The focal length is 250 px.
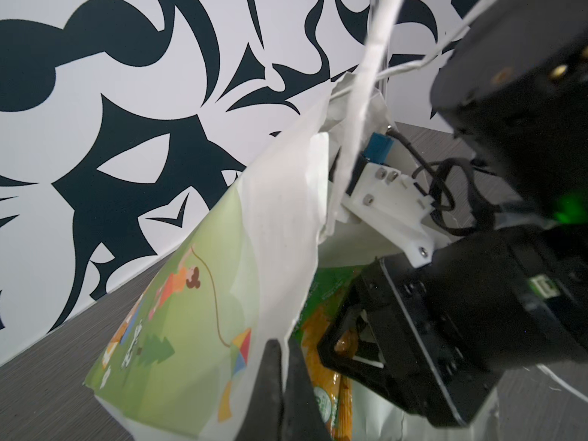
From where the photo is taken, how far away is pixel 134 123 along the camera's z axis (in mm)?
367

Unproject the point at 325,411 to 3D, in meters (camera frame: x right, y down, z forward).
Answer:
(0.022, 0.129, 0.188)

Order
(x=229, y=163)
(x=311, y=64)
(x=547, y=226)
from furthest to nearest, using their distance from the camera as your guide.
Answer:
(x=311, y=64), (x=229, y=163), (x=547, y=226)

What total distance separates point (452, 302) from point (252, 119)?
0.465 m

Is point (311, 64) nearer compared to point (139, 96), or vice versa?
point (139, 96)

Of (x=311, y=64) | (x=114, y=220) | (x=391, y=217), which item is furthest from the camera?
(x=311, y=64)

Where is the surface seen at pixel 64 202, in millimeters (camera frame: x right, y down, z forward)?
(-336, -24, 347)

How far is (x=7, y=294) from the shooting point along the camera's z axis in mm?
343

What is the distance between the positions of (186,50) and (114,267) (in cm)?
35.8

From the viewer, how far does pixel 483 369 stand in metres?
0.119

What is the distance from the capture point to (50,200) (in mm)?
336

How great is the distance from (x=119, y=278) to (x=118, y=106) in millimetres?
273

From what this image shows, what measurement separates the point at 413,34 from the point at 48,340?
2.849 ft

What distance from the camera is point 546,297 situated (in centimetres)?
9.9

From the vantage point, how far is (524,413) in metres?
0.233

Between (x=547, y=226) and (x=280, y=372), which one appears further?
(x=547, y=226)

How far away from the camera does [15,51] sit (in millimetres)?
264

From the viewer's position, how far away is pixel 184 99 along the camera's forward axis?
399mm

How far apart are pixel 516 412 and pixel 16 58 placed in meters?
0.609

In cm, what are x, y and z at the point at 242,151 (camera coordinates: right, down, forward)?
(-10.6, -13.4, 50.7)

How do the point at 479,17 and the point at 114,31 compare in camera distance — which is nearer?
the point at 479,17

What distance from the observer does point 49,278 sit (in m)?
0.369

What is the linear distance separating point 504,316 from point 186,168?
0.456m
